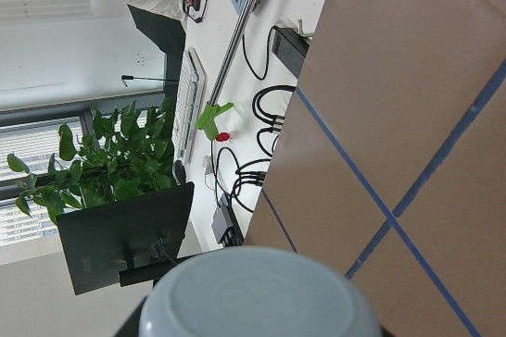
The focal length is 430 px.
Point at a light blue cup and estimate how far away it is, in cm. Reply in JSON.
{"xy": [239, 311], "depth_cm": 11.1}
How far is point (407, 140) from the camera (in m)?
0.45
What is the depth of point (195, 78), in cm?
123.2
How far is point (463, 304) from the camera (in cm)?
41.5
